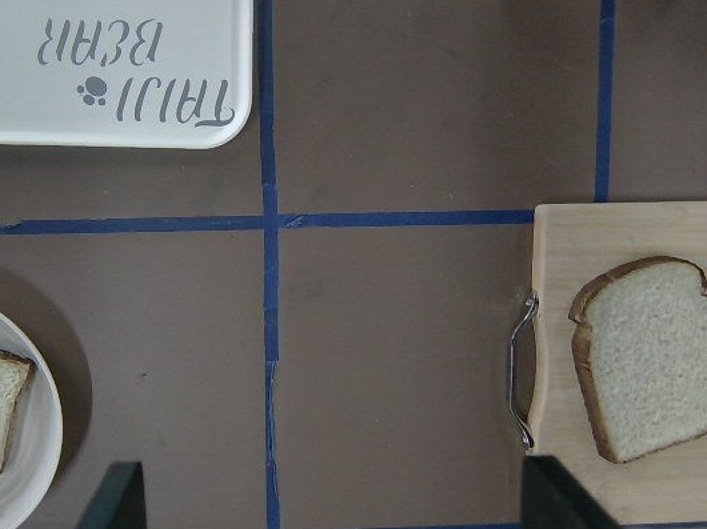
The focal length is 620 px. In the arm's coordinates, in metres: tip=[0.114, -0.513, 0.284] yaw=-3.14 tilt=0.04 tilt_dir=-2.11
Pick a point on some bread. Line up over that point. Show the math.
Bread: pixel (640, 316)
Spot straight below the gripper: (292, 307)
Gap right in the picture ~ 0.241 m
Gap up in the picture ~ -0.008 m
Picture right, in the arm's axes = (cos(yaw), sin(yaw)) = (cos(-3.14), sin(-3.14)) = (-1.000, -0.002)
Picture up, in the arm's axes = (-sin(yaw), cos(yaw)) = (0.002, -1.000)
Move = gap right * picture right + gap up * picture up = 0.241 * (-1.000, -0.002) + (-0.008) * (0.002, -1.000) = (-0.241, 0.008) m
New position = tip + move = (0.114, -0.513) + (-0.241, 0.008) = (-0.127, -0.505) m
Distance to move = sqrt((-0.241)**2 + 0.008**2) = 0.241 m
Lined up before the move (within 0.02 m)? 0.241 >= 0.02, so no
